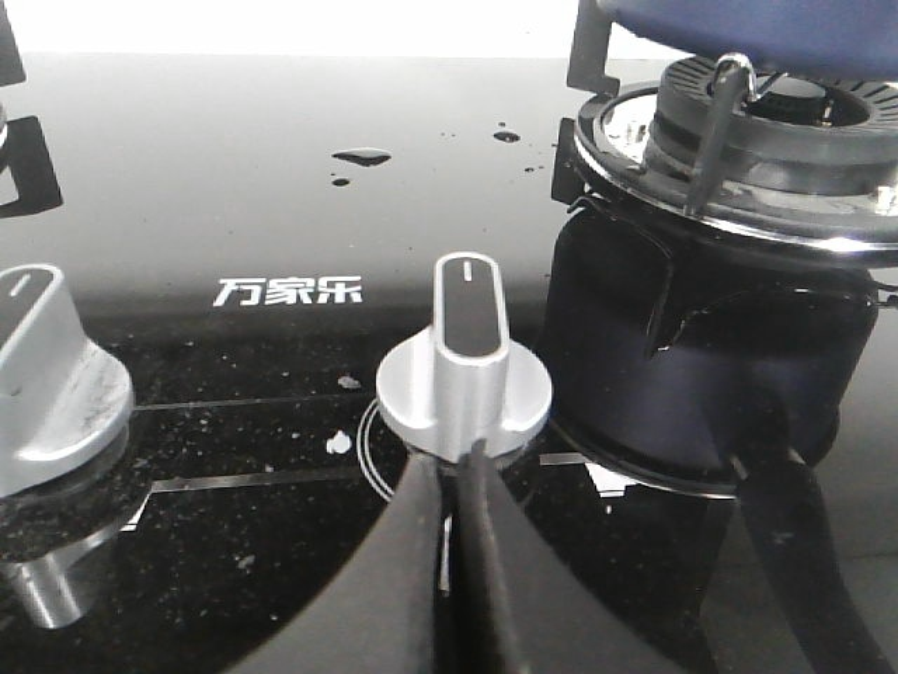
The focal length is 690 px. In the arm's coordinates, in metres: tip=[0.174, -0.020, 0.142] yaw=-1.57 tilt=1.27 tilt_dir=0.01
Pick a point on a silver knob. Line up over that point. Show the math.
Silver knob: pixel (463, 371)
Going straight down, the gripper lands at: (445, 622)
Gap right in the image ≈ 0.004 m
Gap up in the image ≈ 0.031 m
Image right, in the arm's axes = (cos(yaw), sin(yaw)) = (cos(-1.57), sin(-1.57)) = (0.001, -1.000)
Image up, in the arm's axes = (-sin(yaw), cos(yaw)) = (1.000, 0.001)
Move = gap right * image right + gap up * image up = 0.004 * (0.001, -1.000) + 0.031 * (1.000, 0.001) = (0.031, -0.004) m
Goal = tip + move = (0.174, -0.020) + (0.031, -0.004) = (0.205, -0.024) m
Distance to move = sqrt(0.031^2 + (-0.004)^2) = 0.031 m
Lined up to begin with (within 0.02 m)? 0.031 >= 0.02, so no
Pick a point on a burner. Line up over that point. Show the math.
Burner: pixel (765, 134)
Going straight down, the gripper lands at: (445, 622)
Gap right in the image ≈ 0.121 m
Gap up in the image ≈ 0.178 m
Image right, in the arm's axes = (cos(yaw), sin(yaw)) = (cos(-1.57), sin(-1.57)) = (0.001, -1.000)
Image up, in the arm's axes = (-sin(yaw), cos(yaw)) = (1.000, 0.001)
Move = gap right * image right + gap up * image up = 0.121 * (0.001, -1.000) + 0.178 * (1.000, 0.001) = (0.178, -0.121) m
Goal = tip + move = (0.174, -0.020) + (0.178, -0.121) = (0.352, -0.141) m
Distance to move = sqrt(0.178^2 + (-0.121)^2) = 0.215 m
Lined up to begin with (within 0.02 m)? 0.215 >= 0.02, so no
